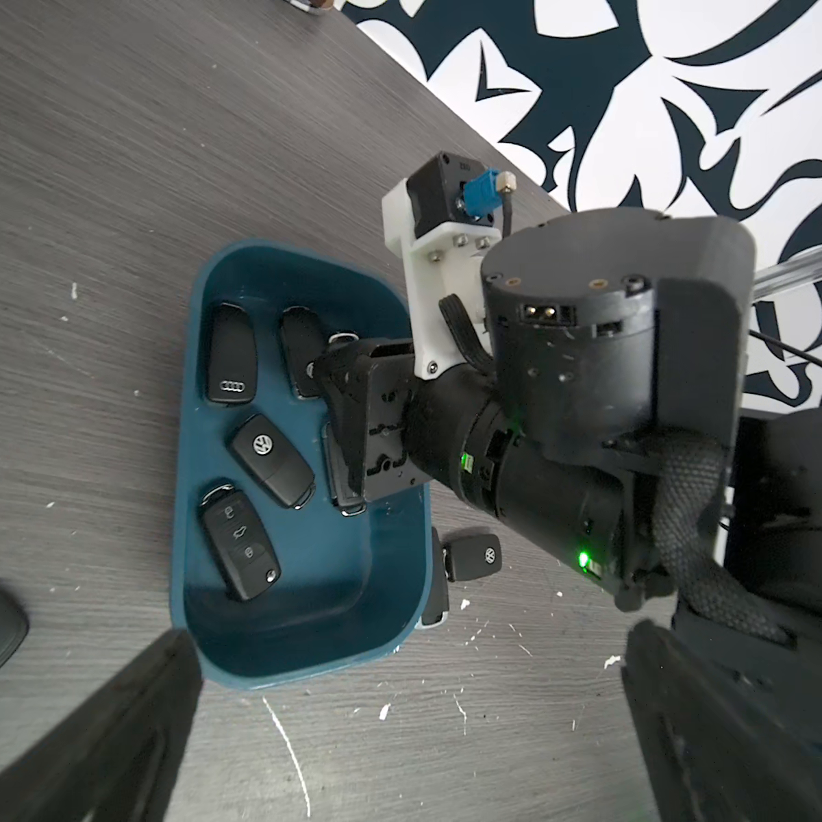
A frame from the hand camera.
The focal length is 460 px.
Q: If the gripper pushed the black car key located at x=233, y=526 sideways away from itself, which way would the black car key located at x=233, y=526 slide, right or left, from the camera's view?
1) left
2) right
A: 1) left
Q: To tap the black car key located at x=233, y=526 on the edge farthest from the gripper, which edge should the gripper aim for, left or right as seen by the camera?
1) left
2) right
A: 1) left
